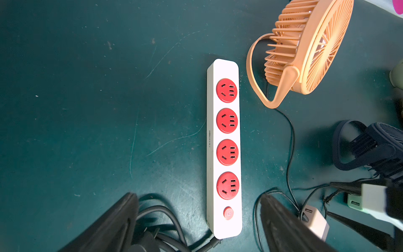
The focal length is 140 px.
Measured across, the cream power strip at (224, 148) comes to 5.0 cm.
Straight-line distance, the orange desk fan at (305, 48) to the cream power strip at (224, 148): 15.7 cm.
From the lens, the cream power strip at (224, 148) is about 20.4 cm away.
